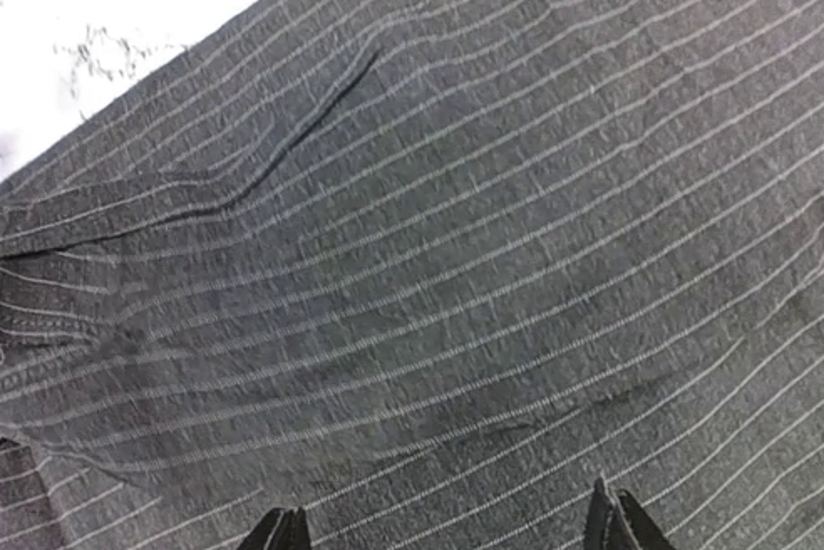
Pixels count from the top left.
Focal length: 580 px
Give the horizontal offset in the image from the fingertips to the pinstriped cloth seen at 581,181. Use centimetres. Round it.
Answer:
Right 5 centimetres.
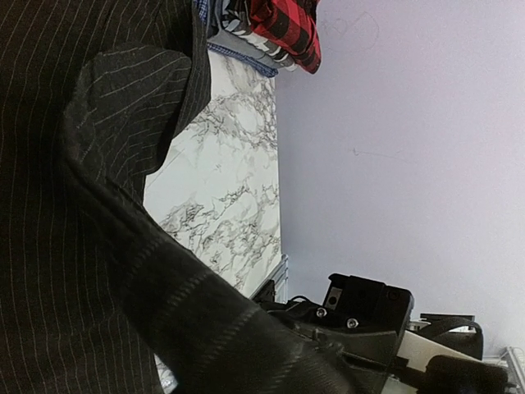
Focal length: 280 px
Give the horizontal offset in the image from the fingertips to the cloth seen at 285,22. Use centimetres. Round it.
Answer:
Right 2 centimetres.
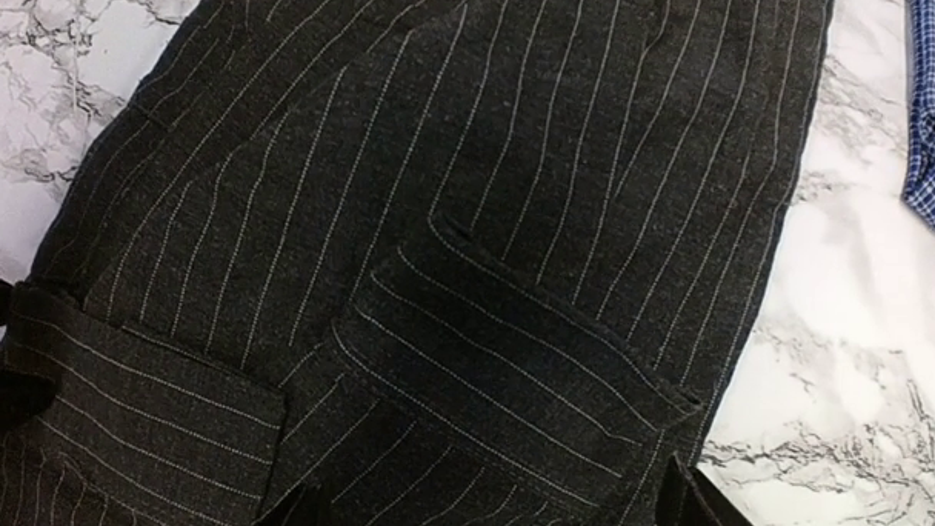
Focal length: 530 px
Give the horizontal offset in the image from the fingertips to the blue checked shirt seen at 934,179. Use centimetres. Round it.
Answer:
Right 19 centimetres.
